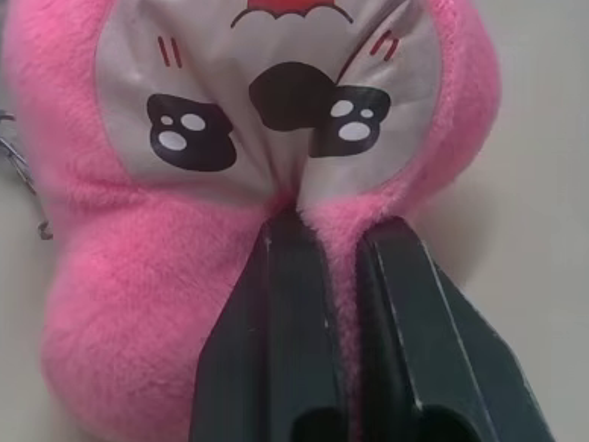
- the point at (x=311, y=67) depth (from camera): 88mm
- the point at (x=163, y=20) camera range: 87mm
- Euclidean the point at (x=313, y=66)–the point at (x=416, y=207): 26mm
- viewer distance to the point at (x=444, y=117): 89mm
